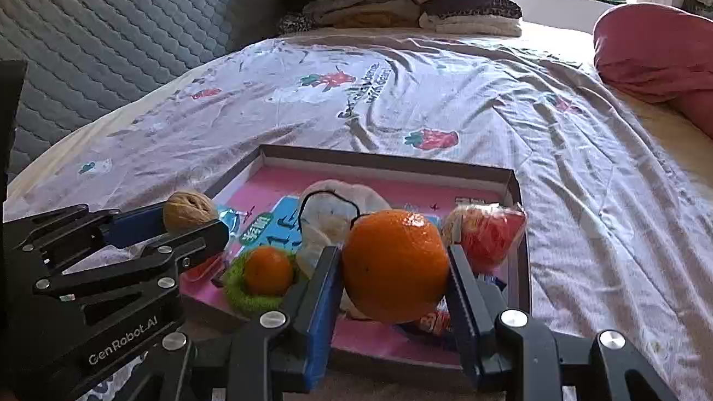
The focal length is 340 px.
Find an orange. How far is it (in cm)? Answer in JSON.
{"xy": [396, 263], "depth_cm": 9.8}
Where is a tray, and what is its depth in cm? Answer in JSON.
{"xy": [268, 179], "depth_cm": 37.7}
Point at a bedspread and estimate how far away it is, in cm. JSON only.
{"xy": [627, 251], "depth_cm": 25.7}
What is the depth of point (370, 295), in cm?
9.9
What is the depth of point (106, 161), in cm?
39.0
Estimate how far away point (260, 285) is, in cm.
21.7
